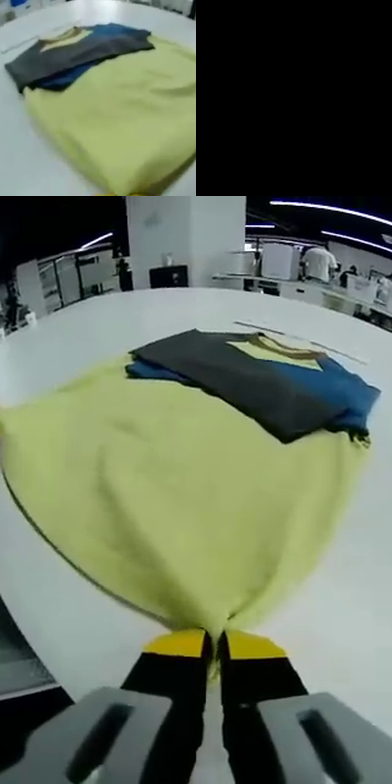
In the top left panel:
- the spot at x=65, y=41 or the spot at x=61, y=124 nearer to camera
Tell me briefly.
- The spot at x=61, y=124 is closest.
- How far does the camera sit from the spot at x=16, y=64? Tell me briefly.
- Depth: 32.3 cm.
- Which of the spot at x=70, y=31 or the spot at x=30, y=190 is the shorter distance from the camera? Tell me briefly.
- I'd say the spot at x=30, y=190.
